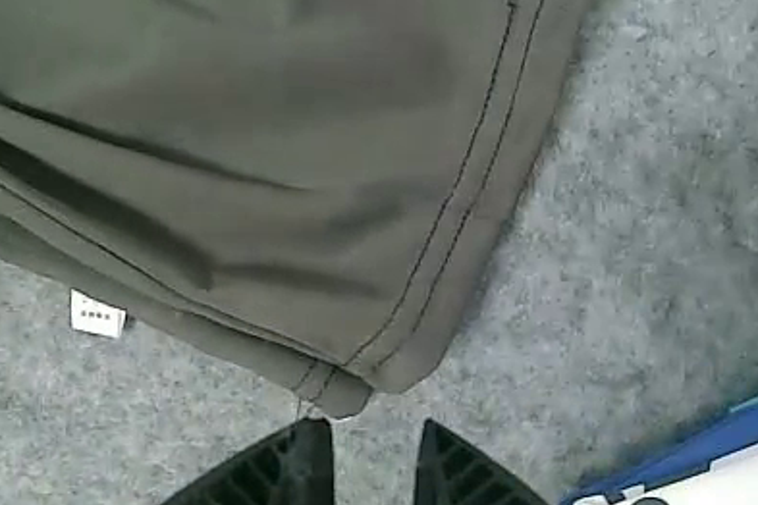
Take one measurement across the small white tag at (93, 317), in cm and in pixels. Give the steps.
Physical size ≈ 1.6 cm
Opposite edges: (70, 308), (122, 329)
Apparent size = √((122 - 70)² + (329 - 308)²) = 56 px
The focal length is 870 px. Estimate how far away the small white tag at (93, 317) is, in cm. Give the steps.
Distance = focal length × physical size / apparent size = 870 × 1.6 / 56 = 24.9 cm
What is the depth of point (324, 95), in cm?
24.2
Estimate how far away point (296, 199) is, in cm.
24.7
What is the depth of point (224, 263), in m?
0.249
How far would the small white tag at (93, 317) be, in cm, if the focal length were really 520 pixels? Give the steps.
Distance = focal length × physical size / apparent size = 520 × 1.6 / 56 = 14.9 cm
